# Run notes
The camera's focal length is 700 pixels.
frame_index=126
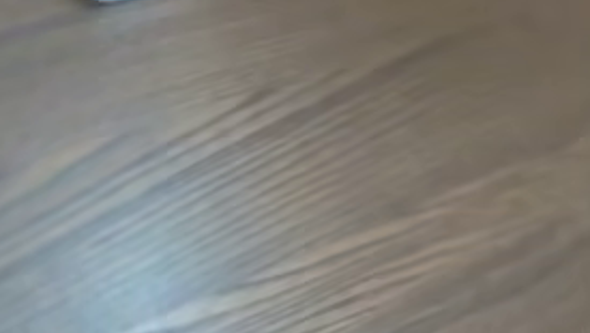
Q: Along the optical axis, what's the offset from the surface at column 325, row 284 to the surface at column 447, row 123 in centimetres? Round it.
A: 9 centimetres
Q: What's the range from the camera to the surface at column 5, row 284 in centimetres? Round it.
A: 40 centimetres
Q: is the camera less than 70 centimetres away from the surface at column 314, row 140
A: Yes
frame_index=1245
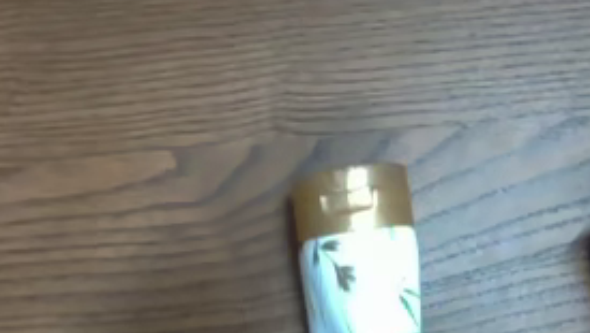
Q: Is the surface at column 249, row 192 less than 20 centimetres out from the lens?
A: No
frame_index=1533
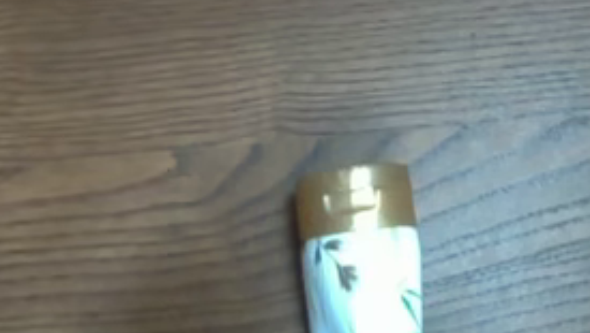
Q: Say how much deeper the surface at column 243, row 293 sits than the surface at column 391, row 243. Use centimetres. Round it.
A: 5 centimetres
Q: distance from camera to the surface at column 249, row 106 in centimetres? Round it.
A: 33 centimetres
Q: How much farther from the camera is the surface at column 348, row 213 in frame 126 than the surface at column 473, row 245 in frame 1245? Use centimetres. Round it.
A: 18 centimetres
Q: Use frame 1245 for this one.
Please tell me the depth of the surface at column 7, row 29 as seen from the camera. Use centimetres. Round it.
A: 34 centimetres
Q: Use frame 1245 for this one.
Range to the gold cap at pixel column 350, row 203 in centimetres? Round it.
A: 27 centimetres
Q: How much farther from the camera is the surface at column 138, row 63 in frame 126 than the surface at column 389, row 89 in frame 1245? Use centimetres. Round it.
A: 16 centimetres
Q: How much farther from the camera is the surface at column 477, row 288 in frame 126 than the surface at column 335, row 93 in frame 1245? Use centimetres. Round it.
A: 17 centimetres
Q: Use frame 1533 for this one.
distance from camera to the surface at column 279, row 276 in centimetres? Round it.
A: 31 centimetres
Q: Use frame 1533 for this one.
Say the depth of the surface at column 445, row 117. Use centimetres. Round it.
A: 32 centimetres
